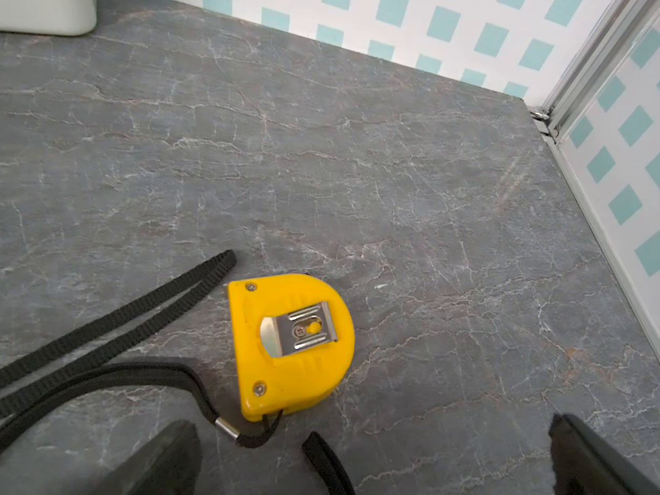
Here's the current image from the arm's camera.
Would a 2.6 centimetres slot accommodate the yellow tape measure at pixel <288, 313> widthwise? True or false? False.
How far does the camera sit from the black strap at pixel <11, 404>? Depth: 13.7 centimetres.
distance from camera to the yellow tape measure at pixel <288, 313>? Looks like 16.4 centimetres.
